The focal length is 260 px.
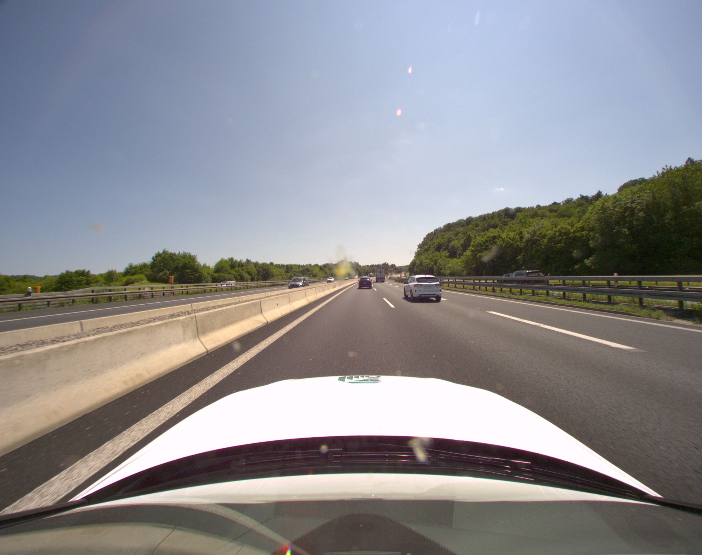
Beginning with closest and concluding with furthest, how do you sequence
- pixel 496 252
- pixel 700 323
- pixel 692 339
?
pixel 692 339 → pixel 700 323 → pixel 496 252

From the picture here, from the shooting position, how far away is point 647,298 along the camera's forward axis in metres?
9.81

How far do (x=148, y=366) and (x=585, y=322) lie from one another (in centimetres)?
1138

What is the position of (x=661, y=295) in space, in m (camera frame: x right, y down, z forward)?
(11.36, 0.71, 9.76)

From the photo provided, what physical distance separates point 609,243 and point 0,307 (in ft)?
222

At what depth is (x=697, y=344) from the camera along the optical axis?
18.4ft

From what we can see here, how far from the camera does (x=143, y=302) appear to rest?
19.2 m

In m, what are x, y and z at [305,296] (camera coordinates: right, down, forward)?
(-3.04, 1.20, 15.82)

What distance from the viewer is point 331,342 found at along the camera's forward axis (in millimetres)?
6205

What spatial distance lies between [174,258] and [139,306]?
70.7 meters

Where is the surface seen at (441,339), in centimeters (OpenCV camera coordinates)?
(207, 151, 634)

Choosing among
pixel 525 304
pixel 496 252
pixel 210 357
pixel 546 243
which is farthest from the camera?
pixel 496 252

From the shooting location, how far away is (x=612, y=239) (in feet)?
138

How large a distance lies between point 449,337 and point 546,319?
4966 mm

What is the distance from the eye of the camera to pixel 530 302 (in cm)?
1501

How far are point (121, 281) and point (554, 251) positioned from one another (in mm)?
109804

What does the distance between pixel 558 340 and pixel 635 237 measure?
54.6m

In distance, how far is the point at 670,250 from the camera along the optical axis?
36314 mm

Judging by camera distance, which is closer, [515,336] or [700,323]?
[515,336]

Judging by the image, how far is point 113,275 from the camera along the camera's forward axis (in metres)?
74.5

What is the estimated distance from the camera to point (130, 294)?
2140cm

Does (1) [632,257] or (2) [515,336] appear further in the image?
(1) [632,257]
